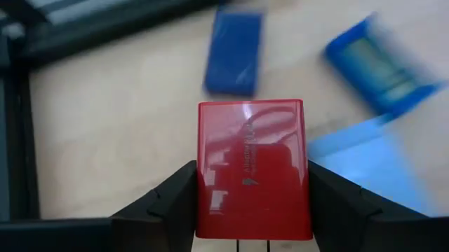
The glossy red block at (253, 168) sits 2.1 cm from the gripper's fingertips.
